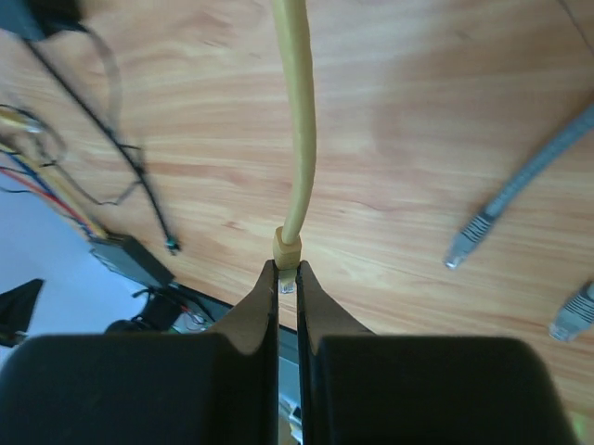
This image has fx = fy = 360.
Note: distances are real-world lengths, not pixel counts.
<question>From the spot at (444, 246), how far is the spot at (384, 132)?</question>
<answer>Roughly 0.077 m.</answer>
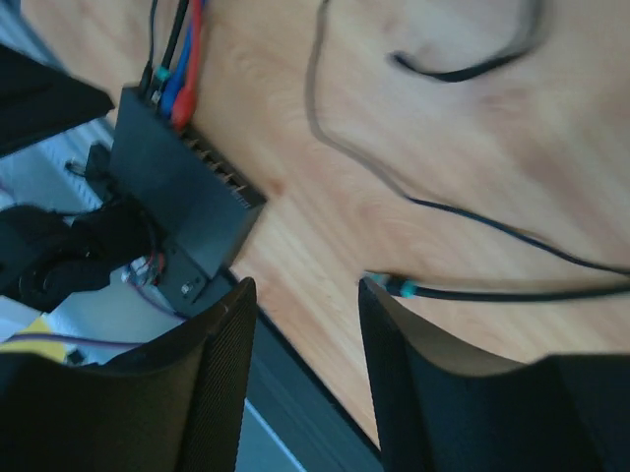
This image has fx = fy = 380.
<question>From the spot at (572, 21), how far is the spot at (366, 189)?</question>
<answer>Roughly 0.138 m.</answer>
